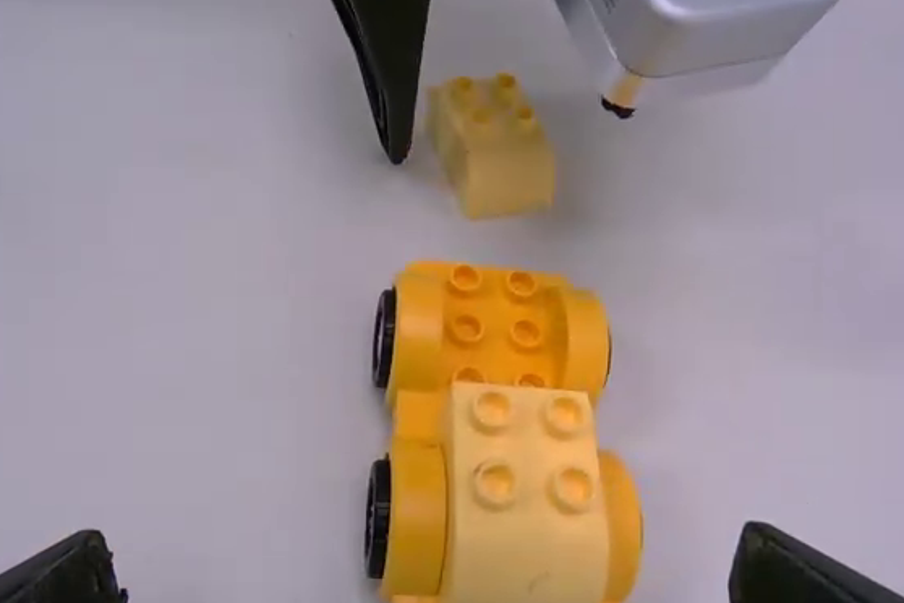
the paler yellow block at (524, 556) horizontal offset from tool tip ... right: 2.0 centimeters
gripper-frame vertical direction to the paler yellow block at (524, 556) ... down
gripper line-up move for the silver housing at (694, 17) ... right: 4.8 centimeters / up: 7.4 centimeters
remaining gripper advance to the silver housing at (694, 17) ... 5.5 centimeters
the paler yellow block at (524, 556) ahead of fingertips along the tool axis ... 2.4 centimeters
